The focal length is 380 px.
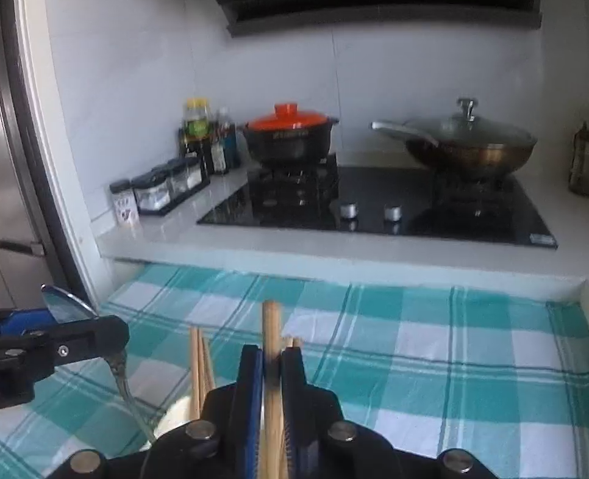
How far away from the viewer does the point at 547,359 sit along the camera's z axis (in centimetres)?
41.9

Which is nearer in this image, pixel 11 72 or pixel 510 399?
pixel 510 399

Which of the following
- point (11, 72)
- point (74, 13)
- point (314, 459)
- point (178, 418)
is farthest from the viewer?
point (74, 13)

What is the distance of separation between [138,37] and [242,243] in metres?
0.687

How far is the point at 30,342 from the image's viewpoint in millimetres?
116

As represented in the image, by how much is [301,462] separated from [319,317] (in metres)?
0.509

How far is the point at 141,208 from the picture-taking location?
879 mm

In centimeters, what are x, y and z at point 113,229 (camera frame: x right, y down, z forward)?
(-44.8, -2.9, 85.3)

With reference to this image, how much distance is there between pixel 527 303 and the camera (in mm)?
523

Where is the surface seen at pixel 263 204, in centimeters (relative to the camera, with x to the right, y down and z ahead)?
(-7.2, -8.2, 86.4)

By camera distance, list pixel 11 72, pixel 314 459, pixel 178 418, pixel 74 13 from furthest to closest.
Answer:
pixel 74 13 → pixel 11 72 → pixel 178 418 → pixel 314 459

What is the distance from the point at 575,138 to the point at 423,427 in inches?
34.94

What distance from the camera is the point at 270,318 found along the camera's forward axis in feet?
0.450

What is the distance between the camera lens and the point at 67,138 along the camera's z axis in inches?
27.91

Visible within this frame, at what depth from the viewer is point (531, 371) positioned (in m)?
0.407

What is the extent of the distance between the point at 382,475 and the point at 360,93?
1.096 m

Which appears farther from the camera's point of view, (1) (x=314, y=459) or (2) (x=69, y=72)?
(2) (x=69, y=72)

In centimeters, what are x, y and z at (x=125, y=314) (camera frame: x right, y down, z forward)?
(-30.5, 13.4, 61.9)

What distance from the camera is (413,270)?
1.927 feet

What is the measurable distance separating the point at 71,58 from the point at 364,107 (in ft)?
2.634

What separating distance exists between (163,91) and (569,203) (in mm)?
1154

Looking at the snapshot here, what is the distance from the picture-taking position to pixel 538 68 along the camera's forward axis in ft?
2.651

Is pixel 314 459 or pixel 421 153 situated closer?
pixel 314 459
